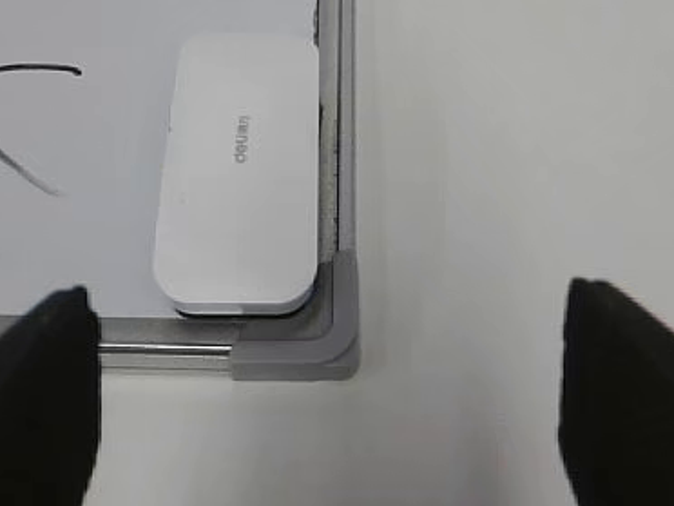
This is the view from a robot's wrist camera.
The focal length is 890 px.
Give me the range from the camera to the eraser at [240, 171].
35 cm.
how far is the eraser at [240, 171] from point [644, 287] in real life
17 cm.
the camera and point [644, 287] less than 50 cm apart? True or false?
True.
